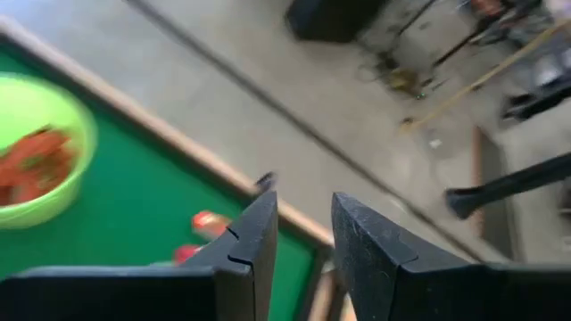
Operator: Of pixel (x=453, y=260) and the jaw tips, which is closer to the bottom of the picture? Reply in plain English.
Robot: Pixel (x=453, y=260) is closer to the bottom edge than the jaw tips.
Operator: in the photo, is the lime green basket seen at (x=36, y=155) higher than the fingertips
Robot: Yes.
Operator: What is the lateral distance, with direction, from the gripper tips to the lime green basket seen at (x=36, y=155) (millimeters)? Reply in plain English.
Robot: In the left-right direction, the lime green basket seen at (x=36, y=155) is displaced from the claw by 298 millimeters left.
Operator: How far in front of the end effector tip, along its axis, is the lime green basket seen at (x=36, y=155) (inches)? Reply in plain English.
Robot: Looking down the gripper's axis, the fingertips are behind the lime green basket seen at (x=36, y=155) by 8.6 inches.
